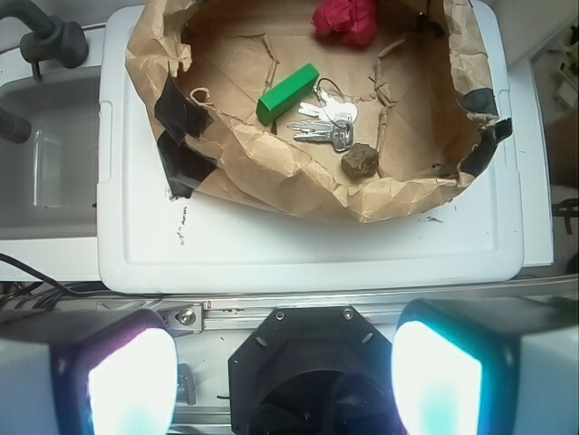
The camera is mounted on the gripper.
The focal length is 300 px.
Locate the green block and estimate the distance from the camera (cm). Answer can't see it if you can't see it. (287, 92), 28.4 centimeters
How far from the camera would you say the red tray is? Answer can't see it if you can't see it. can't see it
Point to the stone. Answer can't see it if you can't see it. (360, 160)
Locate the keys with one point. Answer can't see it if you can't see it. (328, 124)
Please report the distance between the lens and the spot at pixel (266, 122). 29.5 centimeters.
